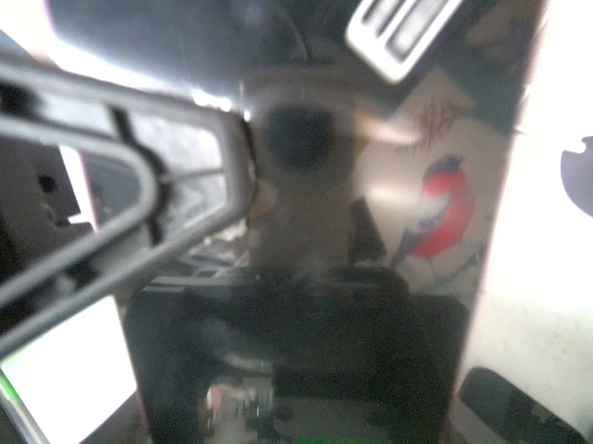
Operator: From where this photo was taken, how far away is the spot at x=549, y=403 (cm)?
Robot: It's roughly 17.8 centimetres from the lens.
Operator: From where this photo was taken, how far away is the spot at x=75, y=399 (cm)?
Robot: It's roughly 22.1 centimetres from the lens.
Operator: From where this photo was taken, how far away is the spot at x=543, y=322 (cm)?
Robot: It's roughly 19.3 centimetres from the lens.
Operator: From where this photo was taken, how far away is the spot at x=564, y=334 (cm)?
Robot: It's roughly 18.9 centimetres from the lens.
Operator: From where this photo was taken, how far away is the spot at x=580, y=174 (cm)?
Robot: It's roughly 22.4 centimetres from the lens.
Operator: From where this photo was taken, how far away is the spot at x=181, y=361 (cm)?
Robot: It's roughly 5.8 centimetres from the lens.
